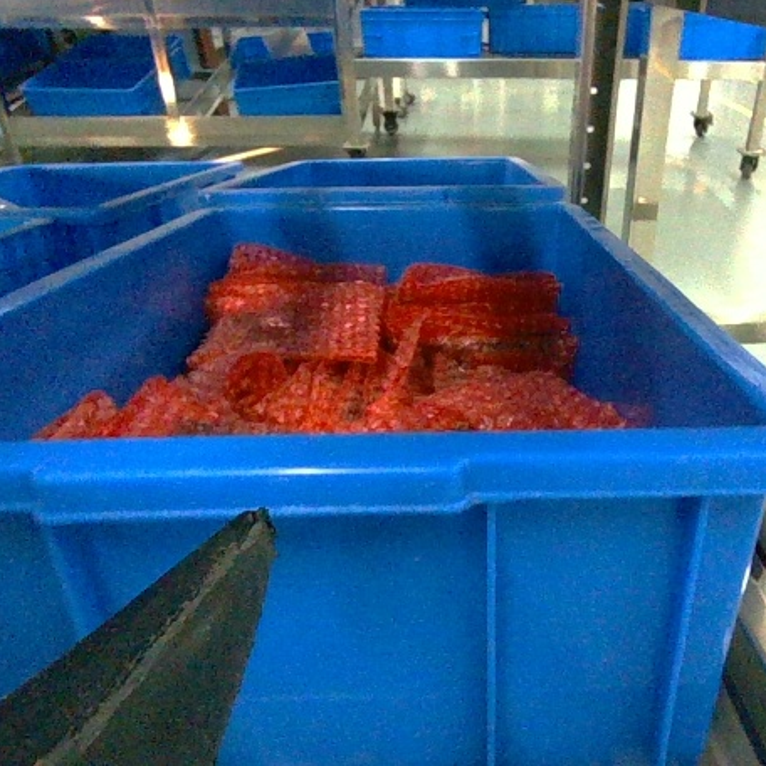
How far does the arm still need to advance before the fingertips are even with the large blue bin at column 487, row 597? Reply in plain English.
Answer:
For the fingertips to be even with the large blue bin at column 487, row 597, the arm must advance 7.6 cm.
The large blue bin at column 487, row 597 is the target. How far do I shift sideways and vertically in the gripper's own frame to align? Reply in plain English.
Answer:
Aligning the claw with the large blue bin at column 487, row 597 in the gripper's own frame takes 0.7 cm to the left and 10.1 cm down.
